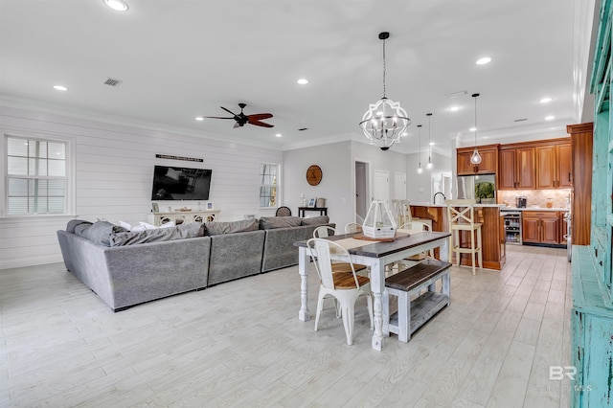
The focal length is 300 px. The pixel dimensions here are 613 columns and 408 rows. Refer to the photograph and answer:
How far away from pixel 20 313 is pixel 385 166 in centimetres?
829

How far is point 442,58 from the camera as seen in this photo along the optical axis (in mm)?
3537

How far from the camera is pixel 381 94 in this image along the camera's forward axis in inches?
187

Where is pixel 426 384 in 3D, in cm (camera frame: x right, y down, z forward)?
(77, 116, 189)

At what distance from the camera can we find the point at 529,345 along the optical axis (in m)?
2.38

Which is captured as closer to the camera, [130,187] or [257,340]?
[257,340]

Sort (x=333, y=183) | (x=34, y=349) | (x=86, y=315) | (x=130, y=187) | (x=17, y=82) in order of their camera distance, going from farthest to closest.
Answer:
(x=333, y=183) > (x=130, y=187) > (x=17, y=82) > (x=86, y=315) > (x=34, y=349)

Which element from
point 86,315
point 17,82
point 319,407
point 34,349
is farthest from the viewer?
point 17,82

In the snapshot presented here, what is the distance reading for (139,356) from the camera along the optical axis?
7.40 feet

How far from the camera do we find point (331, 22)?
2.81 m

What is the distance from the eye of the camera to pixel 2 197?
486 cm

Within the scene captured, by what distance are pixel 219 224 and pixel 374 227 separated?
209 centimetres

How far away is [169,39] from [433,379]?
3876 millimetres

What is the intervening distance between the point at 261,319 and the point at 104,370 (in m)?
1.27

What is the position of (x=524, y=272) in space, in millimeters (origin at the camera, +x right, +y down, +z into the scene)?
(3351, 1053, 4543)

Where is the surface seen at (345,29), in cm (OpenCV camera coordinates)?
(38, -173, 292)

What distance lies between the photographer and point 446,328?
2.68 m

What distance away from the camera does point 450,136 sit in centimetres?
767

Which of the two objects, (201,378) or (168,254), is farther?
(168,254)

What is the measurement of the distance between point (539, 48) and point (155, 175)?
22.1ft

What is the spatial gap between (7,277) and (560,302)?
7360 mm

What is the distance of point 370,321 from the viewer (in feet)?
9.24

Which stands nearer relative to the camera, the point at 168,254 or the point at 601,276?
the point at 601,276
